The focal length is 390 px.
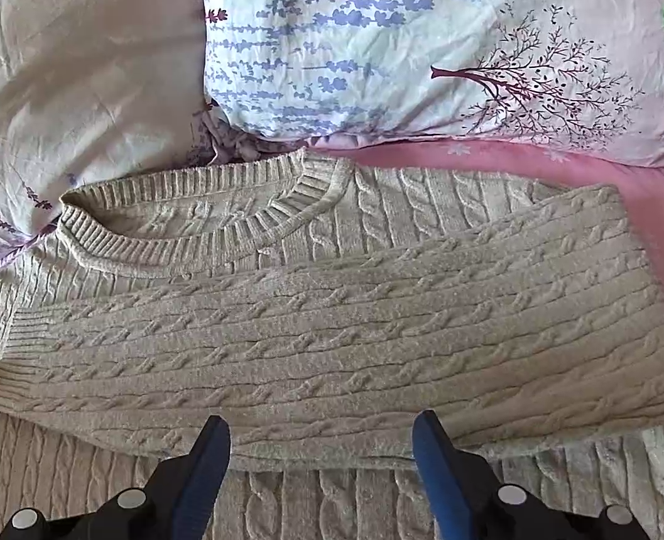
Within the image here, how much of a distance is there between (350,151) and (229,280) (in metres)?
0.118

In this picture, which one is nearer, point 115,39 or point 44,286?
point 115,39

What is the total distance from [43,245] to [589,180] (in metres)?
0.430

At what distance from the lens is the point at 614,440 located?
112 mm

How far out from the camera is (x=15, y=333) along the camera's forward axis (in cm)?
21.4

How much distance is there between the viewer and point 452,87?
0.209m

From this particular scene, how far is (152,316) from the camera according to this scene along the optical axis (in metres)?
0.199

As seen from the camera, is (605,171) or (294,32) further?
(605,171)

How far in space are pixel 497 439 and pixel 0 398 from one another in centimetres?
28.5

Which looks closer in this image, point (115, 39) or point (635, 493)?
point (635, 493)

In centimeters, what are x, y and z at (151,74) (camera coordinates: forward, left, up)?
(22.5, 12.3, 14.1)

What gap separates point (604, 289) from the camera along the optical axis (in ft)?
0.500

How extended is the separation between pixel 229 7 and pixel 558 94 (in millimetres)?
203

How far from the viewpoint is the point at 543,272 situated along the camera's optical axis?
6.64 inches

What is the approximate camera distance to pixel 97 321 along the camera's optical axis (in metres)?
0.205

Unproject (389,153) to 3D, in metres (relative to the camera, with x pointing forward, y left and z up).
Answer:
(0.251, -0.038, 0.078)

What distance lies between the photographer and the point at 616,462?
0.106 metres

